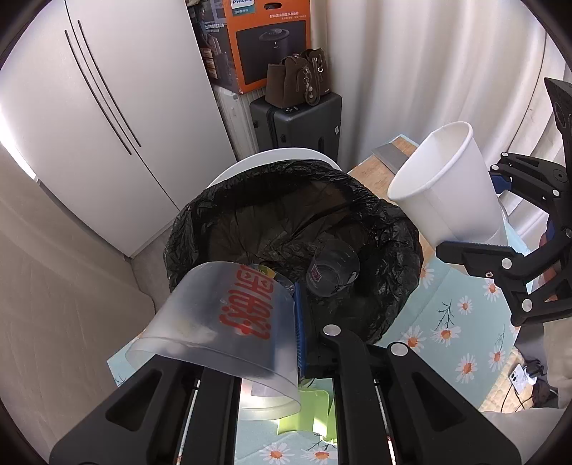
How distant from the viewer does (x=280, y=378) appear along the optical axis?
6.2cm

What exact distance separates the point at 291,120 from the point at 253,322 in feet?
2.875

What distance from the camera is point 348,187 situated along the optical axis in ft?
0.811

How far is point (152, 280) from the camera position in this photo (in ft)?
3.898

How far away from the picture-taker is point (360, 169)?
1.535 feet

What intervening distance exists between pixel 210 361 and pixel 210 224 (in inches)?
9.48

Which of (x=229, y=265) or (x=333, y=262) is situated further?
(x=333, y=262)

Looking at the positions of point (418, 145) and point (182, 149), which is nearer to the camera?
point (418, 145)

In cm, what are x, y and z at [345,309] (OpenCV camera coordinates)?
(8.7, 11.0, 29.5)

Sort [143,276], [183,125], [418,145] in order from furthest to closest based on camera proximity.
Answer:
1. [143,276]
2. [183,125]
3. [418,145]

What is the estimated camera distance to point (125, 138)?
2.563 ft

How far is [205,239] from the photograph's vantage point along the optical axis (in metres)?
0.277

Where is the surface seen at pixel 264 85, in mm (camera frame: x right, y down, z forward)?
(-98, -673, 846)

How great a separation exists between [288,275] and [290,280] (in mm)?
11

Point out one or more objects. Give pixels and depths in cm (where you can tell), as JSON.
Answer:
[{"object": "black-lined trash bin", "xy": [393, 229], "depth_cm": 19.8}, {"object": "clear plastic cup", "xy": [228, 322]}]

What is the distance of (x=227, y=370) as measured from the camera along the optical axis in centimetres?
5.4

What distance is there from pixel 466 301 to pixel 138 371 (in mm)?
492

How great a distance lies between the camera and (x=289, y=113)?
80.9 centimetres
